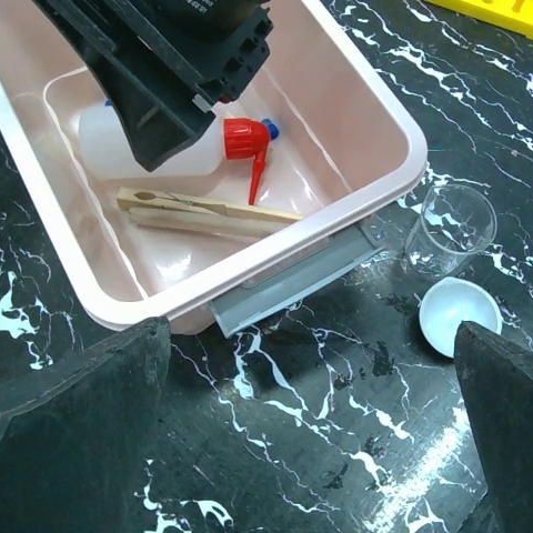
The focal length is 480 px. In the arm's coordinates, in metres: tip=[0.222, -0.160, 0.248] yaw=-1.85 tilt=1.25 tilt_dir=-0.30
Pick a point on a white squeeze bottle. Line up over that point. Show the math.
White squeeze bottle: at (112, 163)
Spot straight below the gripper: (290, 406)
Offset right in the picture ≈ -0.148 m
Offset up in the picture ≈ 0.181 m
Picture right, in the arm's axes = (cos(yaw), sin(yaw)) = (cos(-1.85), sin(-1.85)) = (-0.276, -0.961)
Picture up, in the arm's axes = (-sin(yaw), cos(yaw)) = (0.961, -0.276)
Move = offset right * picture right + offset up * picture up = -0.148 * (-0.276, -0.961) + 0.181 * (0.961, -0.276) = (0.215, 0.092) m
Target = tip + move = (0.222, -0.160) + (0.215, 0.092) = (0.437, -0.068) m
Distance to move = sqrt(0.215^2 + 0.092^2) = 0.234 m
Lined up before moving (within 0.02 m)? 0.234 >= 0.02, so no
